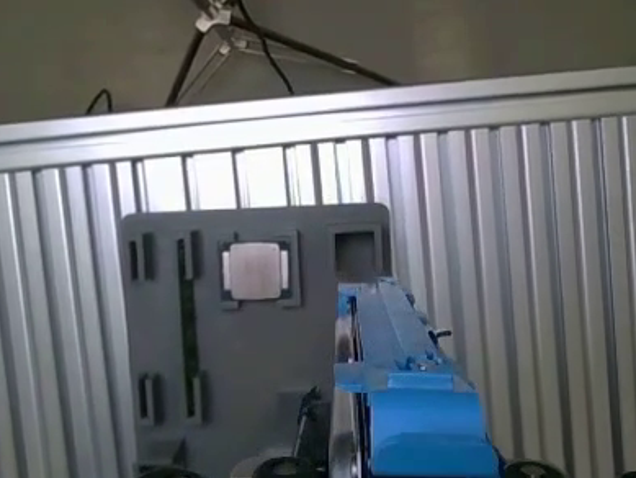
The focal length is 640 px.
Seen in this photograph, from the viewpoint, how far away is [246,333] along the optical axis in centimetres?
50.0

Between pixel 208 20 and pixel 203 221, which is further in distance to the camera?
pixel 208 20

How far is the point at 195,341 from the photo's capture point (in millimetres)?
499

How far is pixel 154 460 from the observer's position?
482 mm

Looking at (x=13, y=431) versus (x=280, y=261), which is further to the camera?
(x=13, y=431)

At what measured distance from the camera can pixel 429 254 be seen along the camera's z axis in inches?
19.69

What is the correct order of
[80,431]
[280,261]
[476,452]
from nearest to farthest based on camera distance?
[476,452] < [280,261] < [80,431]

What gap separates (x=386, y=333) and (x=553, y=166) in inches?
15.36

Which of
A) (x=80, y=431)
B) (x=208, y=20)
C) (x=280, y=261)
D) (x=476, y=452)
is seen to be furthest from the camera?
(x=208, y=20)

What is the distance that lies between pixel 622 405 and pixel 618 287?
0.311ft

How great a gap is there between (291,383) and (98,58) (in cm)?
99.5

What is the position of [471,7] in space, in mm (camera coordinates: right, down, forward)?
(305, -458, 1246)

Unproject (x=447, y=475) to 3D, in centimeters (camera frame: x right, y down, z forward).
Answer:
(2.0, 3.7, 10.0)

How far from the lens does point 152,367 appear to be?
1.657ft

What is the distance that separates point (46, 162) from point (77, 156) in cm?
2.5

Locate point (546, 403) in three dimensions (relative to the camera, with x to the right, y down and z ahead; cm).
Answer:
(18.3, 13.1, 50.6)

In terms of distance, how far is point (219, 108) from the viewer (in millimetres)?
496

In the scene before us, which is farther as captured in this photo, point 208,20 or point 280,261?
point 208,20

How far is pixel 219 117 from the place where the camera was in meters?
0.496

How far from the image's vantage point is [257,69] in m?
1.232

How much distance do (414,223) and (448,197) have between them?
34 millimetres

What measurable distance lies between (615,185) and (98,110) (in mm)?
1070

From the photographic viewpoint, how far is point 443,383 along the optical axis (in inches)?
4.54
